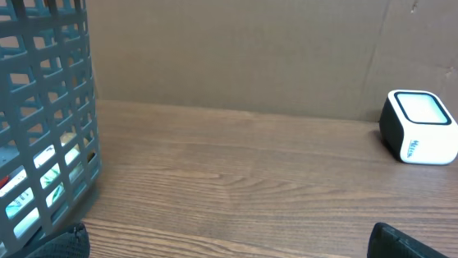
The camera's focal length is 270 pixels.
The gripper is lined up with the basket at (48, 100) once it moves 6 inches left and 0 inches up.
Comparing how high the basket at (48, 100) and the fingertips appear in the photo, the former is higher.
